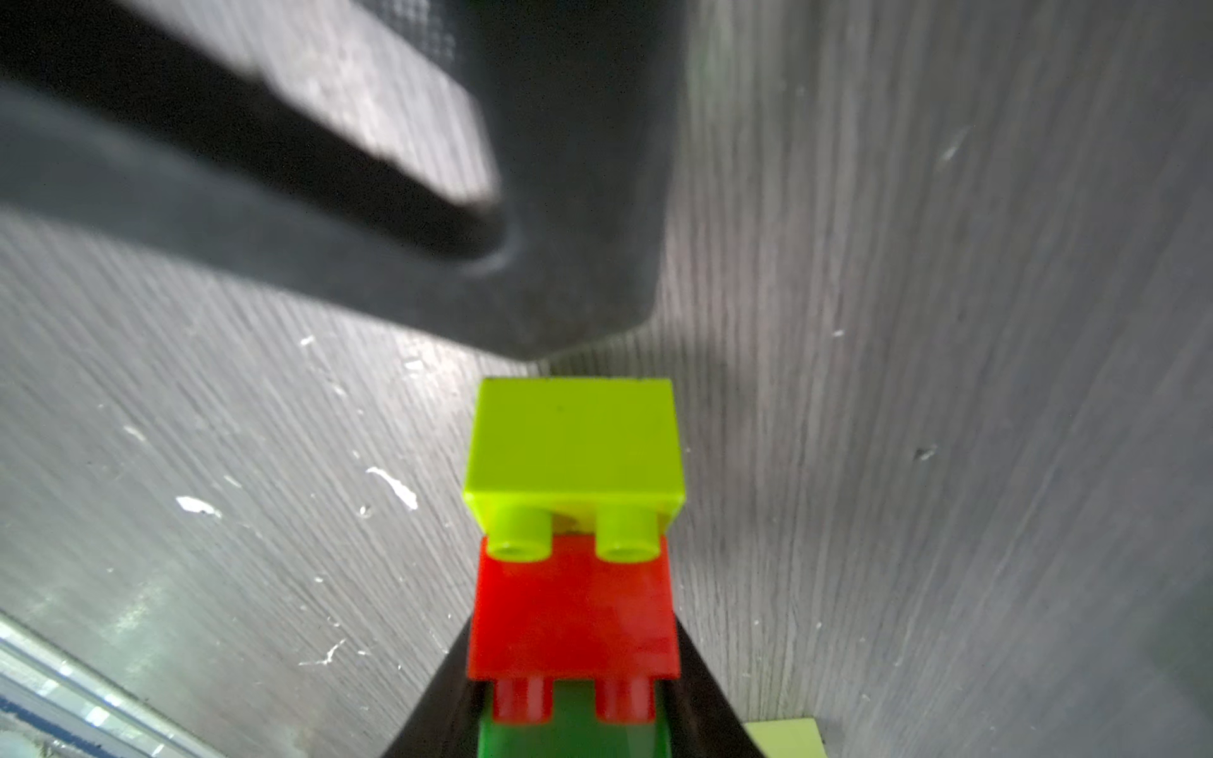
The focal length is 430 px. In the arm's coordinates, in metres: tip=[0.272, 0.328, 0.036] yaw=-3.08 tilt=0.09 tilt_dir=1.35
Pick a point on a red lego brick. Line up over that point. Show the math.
Red lego brick: at (570, 617)
Where the gripper would land: (589, 532)
Error right in the image: about -0.003 m
Error up in the image: about 0.028 m, ignoring height (the point only appears below the landing spot because of the viewpoint)
Image right, in the arm's axes = (cos(yaw), sin(yaw)) = (cos(-3.08), sin(-3.08)) = (-0.998, -0.062)
Image up, in the arm's axes = (-sin(yaw), cos(yaw)) = (0.062, -0.998)
Move = error right * image right + error up * image up = -0.003 * (-0.998, -0.062) + 0.028 * (0.062, -0.998) = (0.005, -0.028) m
Target = tip + move = (0.272, 0.328) + (0.005, -0.028) = (0.277, 0.300) m
Length of the move = sqrt(0.005^2 + (-0.028)^2) = 0.028 m
Already lined up (within 0.02 m)? 0.028 >= 0.02, so no
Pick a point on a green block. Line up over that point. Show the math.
Green block: at (575, 735)
Where the gripper would land: (589, 532)
Error right in the image: about -0.001 m
Error up in the image: about 0.012 m, ignoring height (the point only appears below the landing spot because of the viewpoint)
Image right, in the arm's axes = (cos(yaw), sin(yaw)) = (cos(-3.08), sin(-3.08)) = (-0.998, -0.062)
Image up, in the arm's axes = (-sin(yaw), cos(yaw)) = (0.062, -0.998)
Move = error right * image right + error up * image up = -0.001 * (-0.998, -0.062) + 0.012 * (0.062, -0.998) = (0.002, -0.012) m
Target = tip + move = (0.272, 0.328) + (0.002, -0.012) = (0.274, 0.316) m
Length of the move = sqrt(0.002^2 + (-0.012)^2) = 0.012 m
Already lined up (within 0.02 m)? 0.012 < 0.02, so yes
